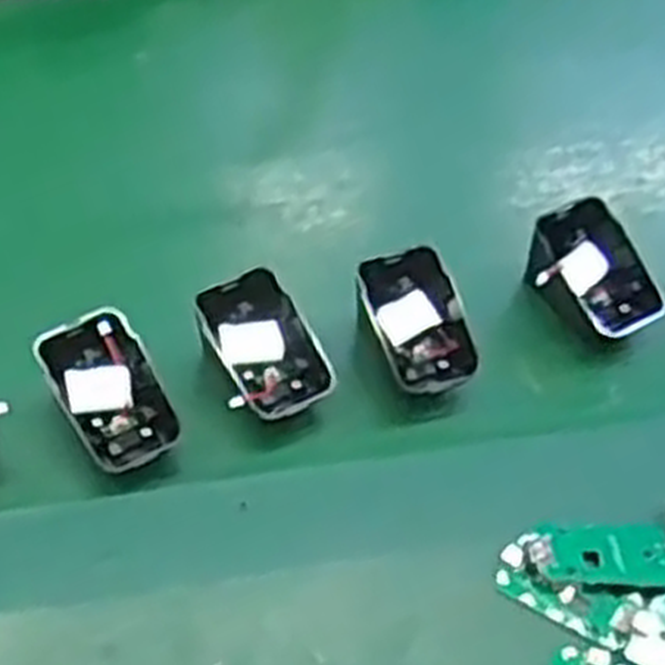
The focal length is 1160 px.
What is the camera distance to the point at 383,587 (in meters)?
0.479

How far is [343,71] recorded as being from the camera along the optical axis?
0.871m

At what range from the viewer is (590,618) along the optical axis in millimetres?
478

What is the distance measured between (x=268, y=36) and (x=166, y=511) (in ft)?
1.473

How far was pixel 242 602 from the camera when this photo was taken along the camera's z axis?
1.527ft

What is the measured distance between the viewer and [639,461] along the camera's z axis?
537 millimetres

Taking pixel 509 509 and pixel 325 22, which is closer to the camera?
pixel 509 509

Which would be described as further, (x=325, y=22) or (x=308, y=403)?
(x=325, y=22)

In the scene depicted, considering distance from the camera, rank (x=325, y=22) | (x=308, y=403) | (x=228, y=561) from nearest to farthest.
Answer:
1. (x=228, y=561)
2. (x=308, y=403)
3. (x=325, y=22)

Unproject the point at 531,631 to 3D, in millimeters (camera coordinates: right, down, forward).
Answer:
(82, 124, 474)

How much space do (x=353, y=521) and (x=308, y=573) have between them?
33mm

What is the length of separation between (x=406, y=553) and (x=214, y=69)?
1.565 ft

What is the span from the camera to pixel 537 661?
1.531 feet

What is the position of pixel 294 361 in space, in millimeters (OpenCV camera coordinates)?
(-18, 14, 536)

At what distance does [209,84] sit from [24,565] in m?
0.473

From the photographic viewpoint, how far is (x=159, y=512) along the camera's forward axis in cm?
50.0

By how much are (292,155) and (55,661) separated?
517mm

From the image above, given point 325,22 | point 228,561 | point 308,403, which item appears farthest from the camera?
point 325,22

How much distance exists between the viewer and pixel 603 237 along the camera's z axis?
0.595 m

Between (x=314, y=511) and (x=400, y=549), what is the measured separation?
0.041 metres

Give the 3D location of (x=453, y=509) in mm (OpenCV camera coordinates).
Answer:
(53, 78, 508)

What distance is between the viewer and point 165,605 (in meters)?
0.461

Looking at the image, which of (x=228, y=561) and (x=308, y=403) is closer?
(x=228, y=561)
